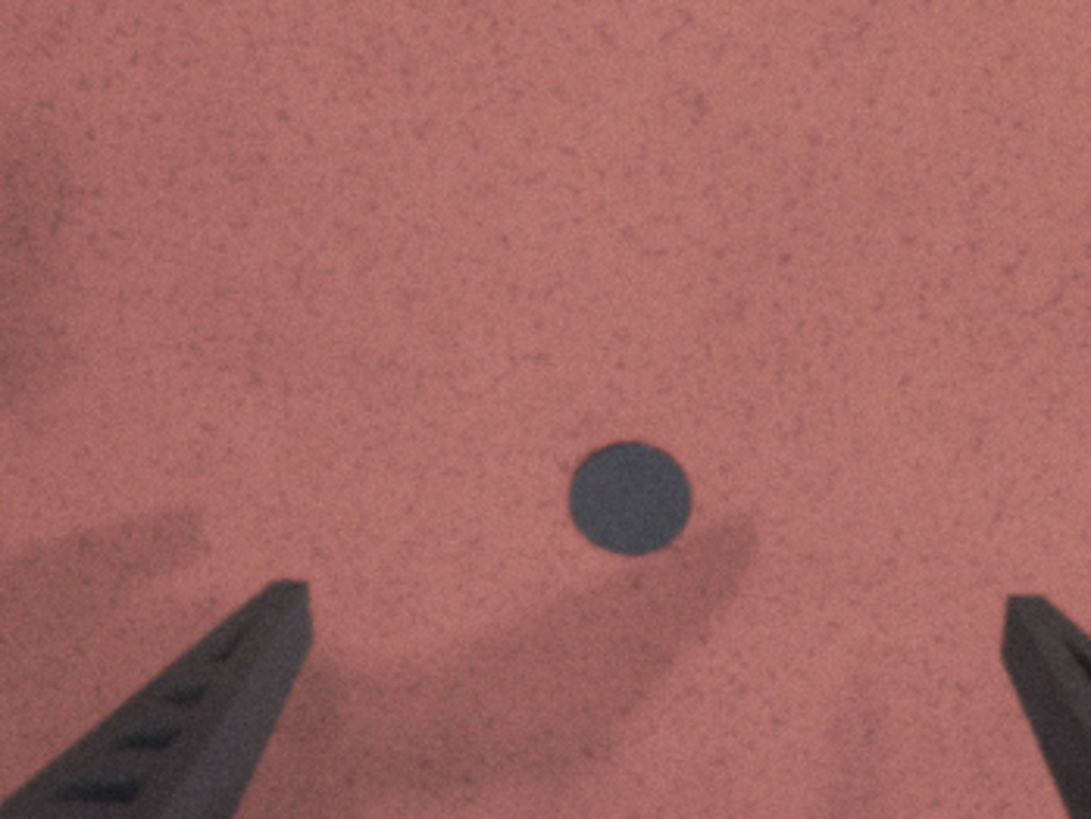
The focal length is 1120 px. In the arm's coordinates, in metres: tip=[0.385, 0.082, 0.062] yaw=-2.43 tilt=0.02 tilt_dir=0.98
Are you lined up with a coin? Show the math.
Coin: at (629, 498)
Where the gripper would land: (664, 430)
Gap right in the picture: about -0.005 m
Gap up in the picture: about -0.012 m
Picture right, in the arm's axes = (cos(yaw), sin(yaw)) = (cos(-2.43), sin(-2.43)) = (-0.757, -0.653)
Picture up, in the arm's axes = (-sin(yaw), cos(yaw)) = (0.653, -0.757)
Move = gap right * picture right + gap up * picture up = -0.005 * (-0.757, -0.653) + (-0.012) * (0.653, -0.757) = (-0.004, 0.012) m
Target = tip + move = (0.385, 0.082) + (-0.004, 0.012) = (0.381, 0.094) m
Distance to move = sqrt((-0.004)^2 + 0.012^2) = 0.013 m
Lined up (within 0.02 m)? 0.013 < 0.02, so yes
